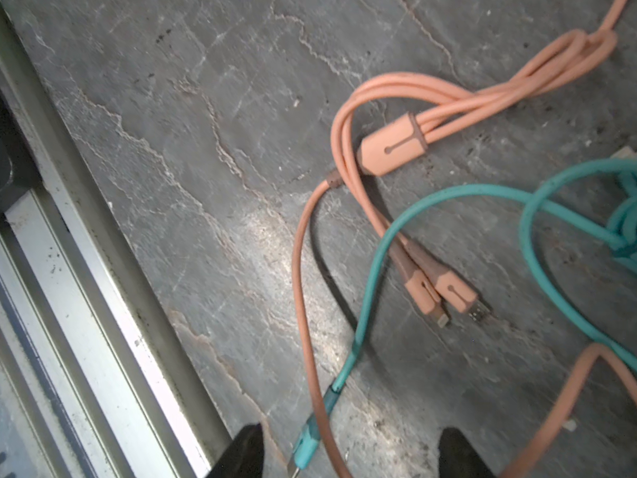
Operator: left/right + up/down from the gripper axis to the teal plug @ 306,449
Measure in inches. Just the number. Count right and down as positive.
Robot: -0.8, 1.7
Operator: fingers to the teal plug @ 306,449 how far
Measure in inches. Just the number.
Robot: 2.2
